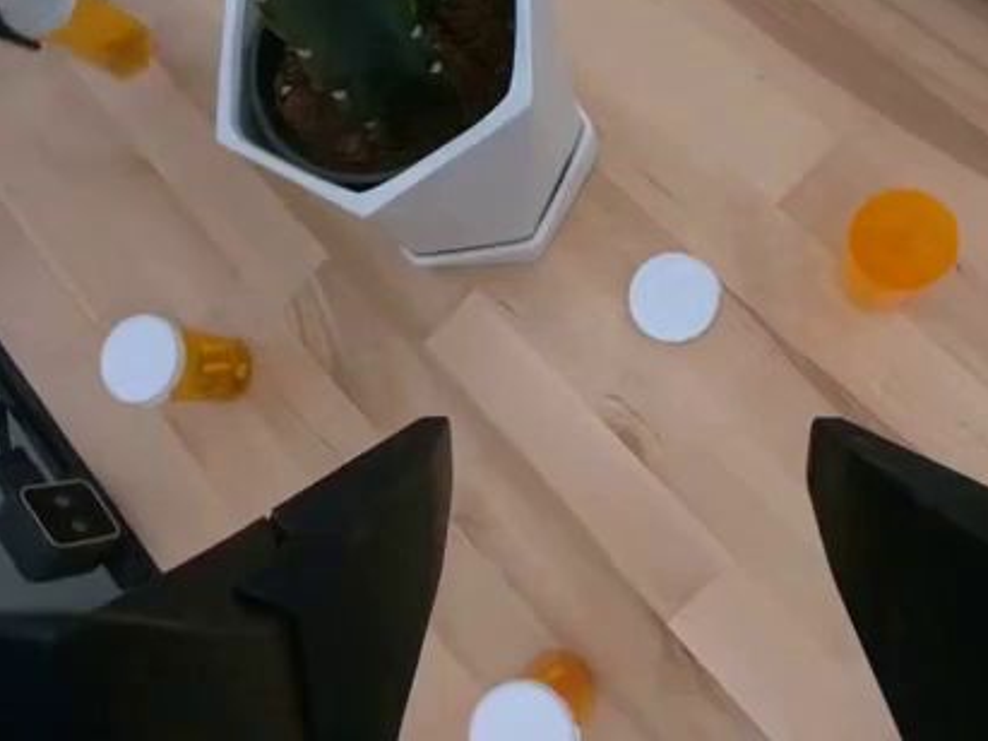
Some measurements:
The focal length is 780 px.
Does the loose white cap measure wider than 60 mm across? no
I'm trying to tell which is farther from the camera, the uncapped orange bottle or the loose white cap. loose white cap
